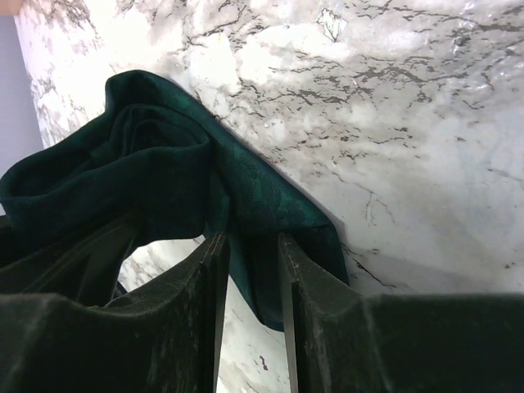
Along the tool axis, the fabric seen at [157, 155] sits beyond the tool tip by 3 cm.
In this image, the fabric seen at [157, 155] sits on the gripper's left.
